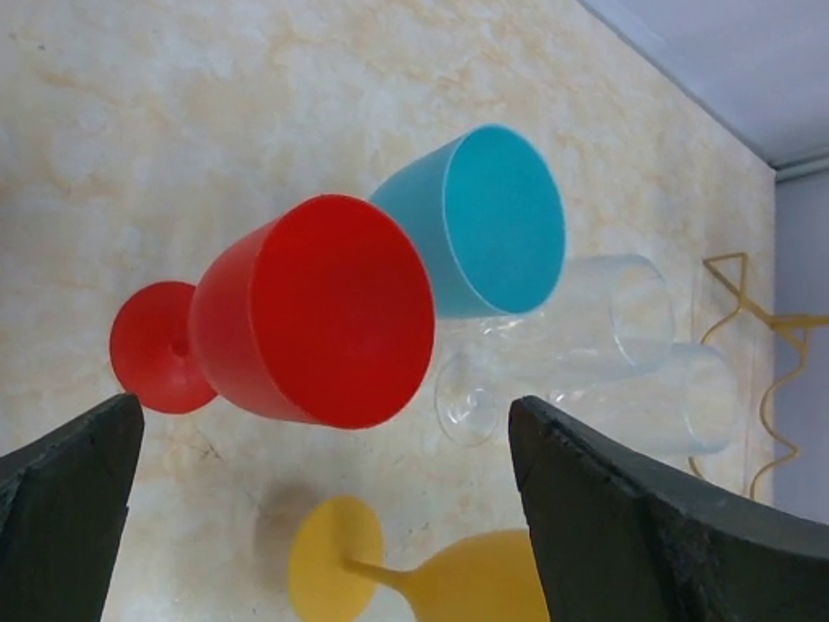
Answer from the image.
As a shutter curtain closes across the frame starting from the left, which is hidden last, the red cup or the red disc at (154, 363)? The red cup.
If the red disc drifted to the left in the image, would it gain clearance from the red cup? Yes.
